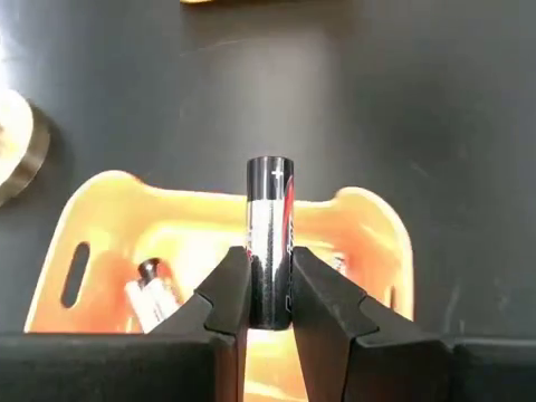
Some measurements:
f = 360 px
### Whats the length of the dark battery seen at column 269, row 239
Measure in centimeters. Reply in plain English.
The overall length of the dark battery seen at column 269, row 239 works out to 5 cm.

